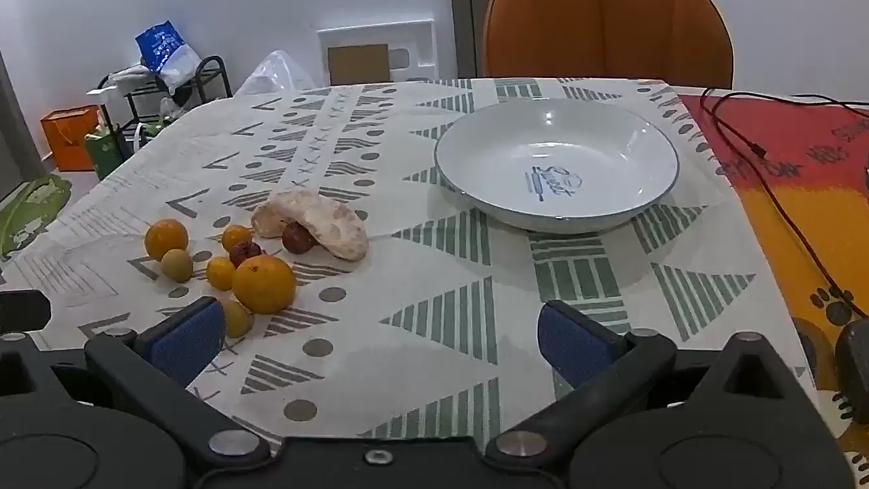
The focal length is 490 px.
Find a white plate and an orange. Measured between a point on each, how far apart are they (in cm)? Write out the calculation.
White plate: at (545, 164), depth ~ 42.6 cm
Orange: at (265, 283), depth ~ 31.0 cm
Difference in the image plane ~ 24.0 cm
Depth difference = 42.6 - 31.0 = 11.6 cm
Total distance = sqrt(difference in the image plane**2 + depth difference**2) = sqrt(24.0**2 + 11.6**2) = 26.7 cm
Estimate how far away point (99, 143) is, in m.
2.097
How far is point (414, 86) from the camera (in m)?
0.641
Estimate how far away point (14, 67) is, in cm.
214.1
